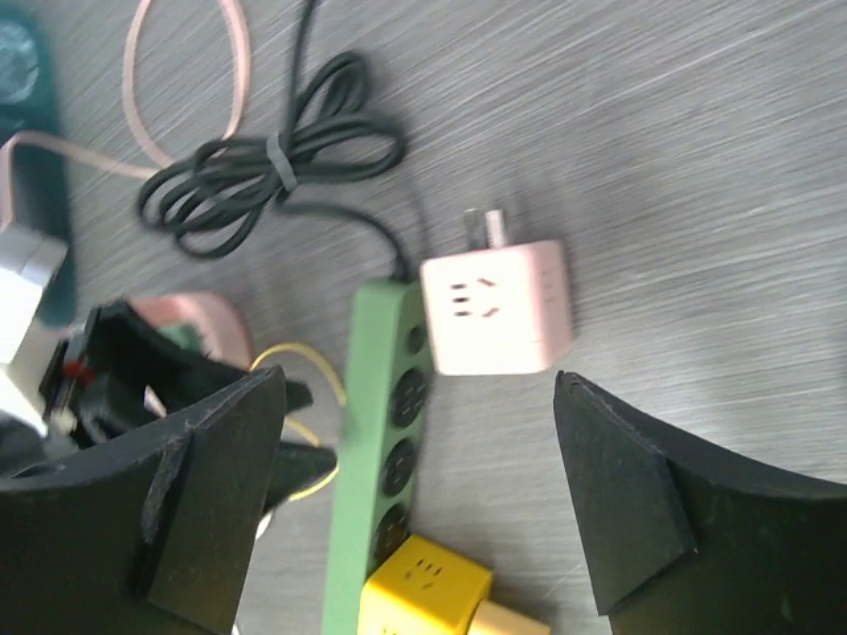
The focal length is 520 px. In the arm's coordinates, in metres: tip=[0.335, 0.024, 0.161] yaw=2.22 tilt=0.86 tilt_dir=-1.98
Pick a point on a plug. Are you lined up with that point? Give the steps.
Plug: at (498, 303)
Where the gripper would land, going straight down: (522, 330)
Gap right in the picture ≈ -0.012 m
Gap up in the picture ≈ 0.011 m
Picture right, in the arm's axes = (cos(yaw), sin(yaw)) = (cos(2.22), sin(2.22)) = (-0.605, 0.797)
Picture up, in the arm's axes = (-sin(yaw), cos(yaw)) = (-0.797, -0.605)
Move = gap right × picture right + gap up × picture up = -0.012 × (-0.605, 0.797) + 0.011 × (-0.797, -0.605) = (-0.002, -0.016) m
New position = tip + move = (0.335, 0.024) + (-0.002, -0.016) = (0.333, 0.008) m
Distance to move = √((-0.002)² + (-0.016)²) = 0.016 m
Lined up (within 0.02 m)? 0.016 < 0.02, so yes
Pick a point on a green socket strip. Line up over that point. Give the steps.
Green socket strip: at (389, 357)
Where the gripper would land, going straight down: (522, 330)
Gap right in the picture ≈ -0.077 m
Gap up in the picture ≈ -0.023 m
Picture right, in the arm's axes = (cos(yaw), sin(yaw)) = (cos(2.22), sin(2.22)) = (-0.605, 0.797)
Picture up, in the arm's axes = (-sin(yaw), cos(yaw)) = (-0.797, -0.605)
Move = gap right × picture right + gap up × picture up = -0.077 × (-0.605, 0.797) + (-0.023) × (-0.797, -0.605) = (0.065, -0.047) m
New position = tip + move = (0.335, 0.024) + (0.065, -0.047) = (0.400, -0.023) m
Distance to move = √(0.065² + (-0.047)²) = 0.080 m
Lined up before the move (within 0.02 m)? 0.080 ≥ 0.02, so no
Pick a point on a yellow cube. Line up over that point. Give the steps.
Yellow cube: at (428, 589)
Where the gripper would land, going straight down: (522, 330)
Gap right in the picture ≈ -0.059 m
Gap up in the picture ≈ -0.161 m
Picture right, in the arm's axes = (cos(yaw), sin(yaw)) = (cos(2.22), sin(2.22)) = (-0.605, 0.797)
Picture up, in the arm's axes = (-sin(yaw), cos(yaw)) = (-0.797, -0.605)
Move = gap right × picture right + gap up × picture up = -0.059 × (-0.605, 0.797) + (-0.161) × (-0.797, -0.605) = (0.164, 0.050) m
New position = tip + move = (0.335, 0.024) + (0.164, 0.050) = (0.499, 0.074) m
Distance to move = √(0.164² + 0.050²) = 0.171 m
Lined up before the move (within 0.02 m)? 0.171 ≥ 0.02, so no
